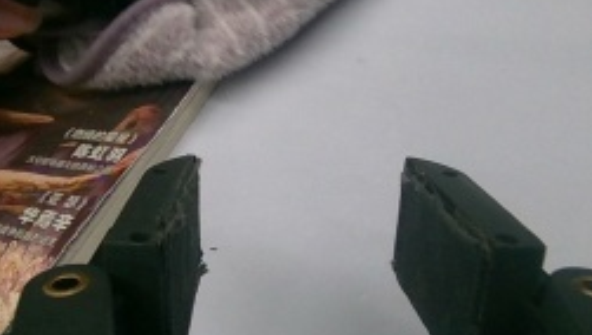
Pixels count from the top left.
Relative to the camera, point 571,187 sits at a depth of 6.5 inches.
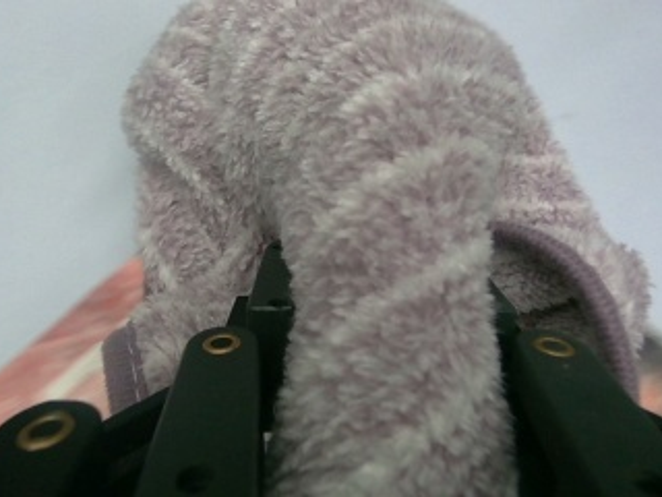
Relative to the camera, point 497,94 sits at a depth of 3.5 inches.
